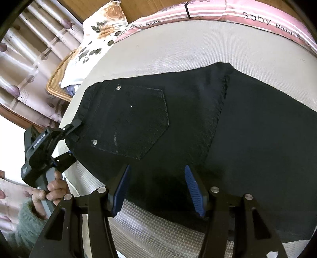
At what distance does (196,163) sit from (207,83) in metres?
0.11

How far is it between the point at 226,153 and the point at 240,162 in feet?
0.06

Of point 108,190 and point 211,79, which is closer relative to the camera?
point 108,190

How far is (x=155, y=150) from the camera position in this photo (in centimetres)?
14.8

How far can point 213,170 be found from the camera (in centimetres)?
11.3

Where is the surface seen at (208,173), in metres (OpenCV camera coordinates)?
(0.052, 0.041, 0.114)

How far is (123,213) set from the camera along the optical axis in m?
0.15

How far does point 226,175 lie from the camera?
10.4 cm

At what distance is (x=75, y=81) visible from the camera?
57.7 centimetres

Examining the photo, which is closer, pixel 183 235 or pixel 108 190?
pixel 108 190

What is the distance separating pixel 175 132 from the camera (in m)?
0.15

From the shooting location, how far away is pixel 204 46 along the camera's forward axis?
0.689 feet

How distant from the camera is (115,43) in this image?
1.605ft

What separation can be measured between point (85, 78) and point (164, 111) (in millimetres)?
488

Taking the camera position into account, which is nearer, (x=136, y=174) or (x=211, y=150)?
(x=211, y=150)

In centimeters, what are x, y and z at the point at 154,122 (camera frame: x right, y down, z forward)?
(-0.4, -1.6, 16.3)
